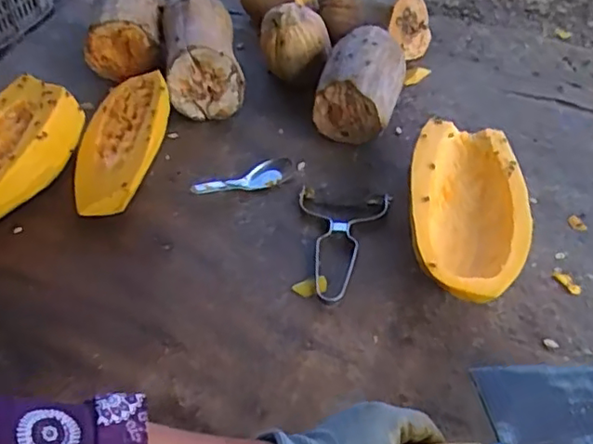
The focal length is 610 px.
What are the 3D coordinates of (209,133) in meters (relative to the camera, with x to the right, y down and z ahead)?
(-0.114, -0.116, 0.798)

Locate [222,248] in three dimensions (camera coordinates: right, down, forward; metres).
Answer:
(-0.077, 0.028, 0.639)

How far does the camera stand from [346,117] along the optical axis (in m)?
0.719

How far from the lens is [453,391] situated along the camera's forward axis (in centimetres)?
52.3

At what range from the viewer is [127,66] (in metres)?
0.885

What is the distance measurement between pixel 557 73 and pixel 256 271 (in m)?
0.515

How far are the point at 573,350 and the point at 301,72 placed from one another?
0.488m

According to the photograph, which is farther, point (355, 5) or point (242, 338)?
point (355, 5)

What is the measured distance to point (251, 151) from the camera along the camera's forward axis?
775mm

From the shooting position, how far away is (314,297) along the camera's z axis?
59.7 centimetres

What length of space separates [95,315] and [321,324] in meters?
0.223

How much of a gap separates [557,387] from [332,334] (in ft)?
0.640

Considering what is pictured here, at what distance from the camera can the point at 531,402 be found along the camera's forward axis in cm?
47.3

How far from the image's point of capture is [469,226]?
25.01 inches

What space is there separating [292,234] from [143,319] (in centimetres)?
17.8

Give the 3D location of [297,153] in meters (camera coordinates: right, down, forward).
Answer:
(0.002, -0.085, 0.759)

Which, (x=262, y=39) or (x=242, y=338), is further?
(x=262, y=39)

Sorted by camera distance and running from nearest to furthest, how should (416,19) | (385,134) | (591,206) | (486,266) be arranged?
(486,266)
(591,206)
(385,134)
(416,19)

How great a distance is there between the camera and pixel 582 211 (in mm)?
663

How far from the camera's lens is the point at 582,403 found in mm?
477

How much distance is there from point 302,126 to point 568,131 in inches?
12.99

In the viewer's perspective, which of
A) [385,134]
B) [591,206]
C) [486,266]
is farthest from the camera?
[385,134]

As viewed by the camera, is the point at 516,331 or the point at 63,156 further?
the point at 63,156
